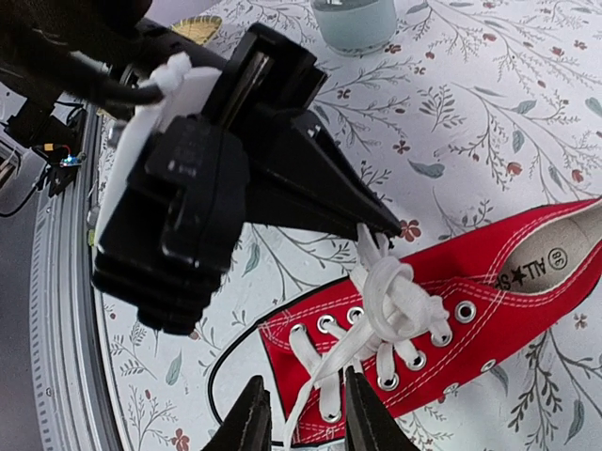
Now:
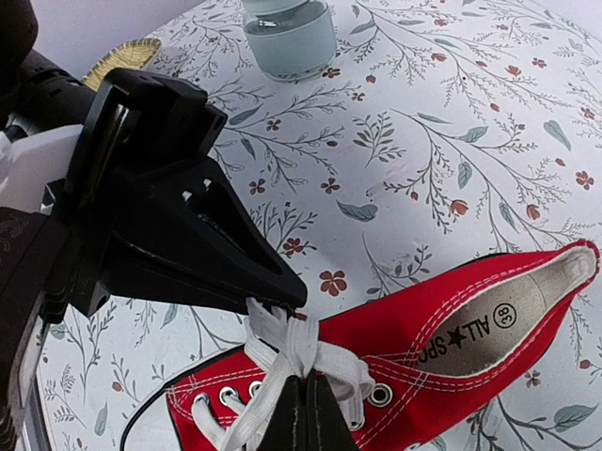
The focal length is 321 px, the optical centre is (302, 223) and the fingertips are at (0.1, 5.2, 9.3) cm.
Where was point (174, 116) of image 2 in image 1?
[300, 66]
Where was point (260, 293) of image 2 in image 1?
[368, 219]
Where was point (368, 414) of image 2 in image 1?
[455, 330]
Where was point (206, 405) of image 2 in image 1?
[304, 333]
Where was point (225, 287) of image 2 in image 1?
[341, 213]
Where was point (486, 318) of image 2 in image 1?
[542, 260]
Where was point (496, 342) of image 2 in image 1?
[552, 278]
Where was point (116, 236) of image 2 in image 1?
[254, 162]
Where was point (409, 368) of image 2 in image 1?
[489, 287]
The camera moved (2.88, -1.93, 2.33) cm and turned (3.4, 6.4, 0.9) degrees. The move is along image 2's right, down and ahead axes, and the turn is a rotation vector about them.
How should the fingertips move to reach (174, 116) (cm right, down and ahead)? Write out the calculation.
Same point in image 1: (300, 66)
Lens distortion: too large to triangulate
Estimated depth ≈ 10.4 cm
Right of the camera ≈ -4.6 cm
Down from the camera ≈ -3.8 cm
Offset = (right, down, depth) - fingertips = (-4.6, -3.8, 10.4) - (0.1, 5.2, 9.3) = (-4.7, -9.0, 1.1) cm
Would the fingertips close on that exact spot? no
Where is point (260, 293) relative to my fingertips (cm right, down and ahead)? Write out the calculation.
Same point in image 1: (368, 219)
Lens distortion: small
Corrected for the turn = (368, 219) rotated by (-3.4, -6.4, -0.9) degrees = (331, 237)
Disparity in x = 331 - 260 = 71 px
Pixels from centre = 331 - 302 = 29 px
Depth = (focal length × move right - pixels from centre × move ahead) / disparity = (321 × 2.88 - 29 × 2.33) / 71 = (924.48 - 67.57) / 71 = 856.91 / 71 = 12.1 cm
Right of the camera = (x - centre x) × depth / focal length = (260 - 302) × 12.1 / 321 = -1.6 cm
Down from the camera = (y - centre y) × depth / focal length = (293 - 223) × 12.1 / 321 = 2.6 cm
Offset = (right, down, depth) - fingertips = (-1.6, 2.6, 12.1) - (0.1, 5.2, 9.3) = (-1.7, -2.6, 2.8) cm
Would the fingertips close on that exact spot? no
